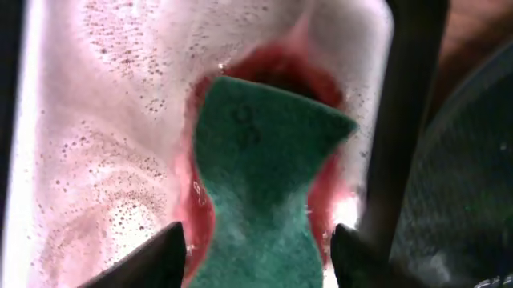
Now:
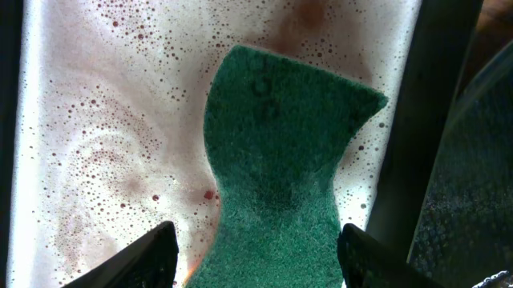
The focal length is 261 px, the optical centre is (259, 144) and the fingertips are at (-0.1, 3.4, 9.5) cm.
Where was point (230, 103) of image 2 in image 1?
[215, 130]
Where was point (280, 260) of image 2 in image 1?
[264, 278]
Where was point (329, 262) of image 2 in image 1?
[309, 274]
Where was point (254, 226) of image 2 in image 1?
[241, 243]
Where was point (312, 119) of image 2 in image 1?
[291, 144]
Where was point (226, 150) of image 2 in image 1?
[214, 172]
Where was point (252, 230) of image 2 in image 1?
[240, 247]
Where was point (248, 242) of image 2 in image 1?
[236, 258]
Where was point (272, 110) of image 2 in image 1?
[254, 136]
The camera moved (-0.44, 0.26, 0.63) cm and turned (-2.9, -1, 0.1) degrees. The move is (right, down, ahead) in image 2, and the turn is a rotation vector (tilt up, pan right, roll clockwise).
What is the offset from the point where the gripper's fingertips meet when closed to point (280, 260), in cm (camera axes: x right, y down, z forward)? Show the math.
Match in image 1: (264, 278)
Lens distortion: small
Without the rotation = (264, 278) rotated by (2.9, 1, -0.1) degrees = (269, 262)
Parallax in x = 269 - 280 = -11 px
Pixels from centre = 269 - 259 = 10 px
Depth = (focal length * move right - pixels from centre * move ahead) / parallax = (261 * (-0.44) - 10 * 0.63) / (-11) = (-114.84 - 6.3) / (-11) = -121.14 / (-11) = 11.0 cm
Right of the camera = (x - centre x) * depth / focal length = (280 - 259) * 11.0 / 261 = 0.9 cm
Down from the camera = (y - centre y) * depth / focal length = (260 - 144) * 11.0 / 261 = 4.9 cm
From the fingertips = (right, down, depth) - fingertips = (0.9, 4.9, 11.0) - (-0.1, 3.4, 9.5) = (1.0, 1.5, 1.5) cm
Between the fingers? no
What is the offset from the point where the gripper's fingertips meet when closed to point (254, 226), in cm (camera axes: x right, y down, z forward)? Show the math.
Match in image 1: (241, 243)
Lens distortion: small
Without the rotation = (241, 243) rotated by (2.9, 1, -0.1) degrees = (246, 228)
Parallax in x = 246 - 254 = -8 px, too small to triangulate
Depth by eye ≈ 10.9 cm
Right of the camera = (x - centre x) * depth / focal length = (254 - 259) * 10.9 / 261 = -0.2 cm
Down from the camera = (y - centre y) * depth / focal length = (226 - 144) * 10.9 / 261 = 3.4 cm
From the fingertips = (right, down, depth) - fingertips = (-0.2, 3.4, 10.9) - (-0.1, 3.4, 9.5) = (-0.1, 0.0, 1.4) cm
Between the fingers? maybe
